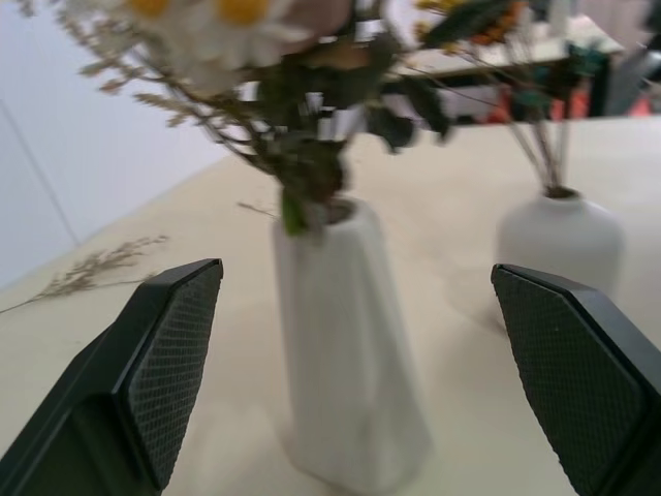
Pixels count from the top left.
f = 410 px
Q1. Estimate the distance from the camera to pixel (531, 357).
A1. 0.085 meters

Q2. Compute the depth of pixel (264, 434) in camera coordinates.
A2. 0.236 meters

Q3. I want to know how far pixel (356, 287) is from the camera.
A3. 0.158 meters

Q4. What is the distance between the camera and pixel (420, 417)?
A4. 0.199 meters

Q5. Kindly provide the distance between pixel (264, 434) and pixel (531, 357).
A5. 0.191 meters

Q6. From this vantage point, how far off is pixel (409, 459)?
A6. 0.193 meters

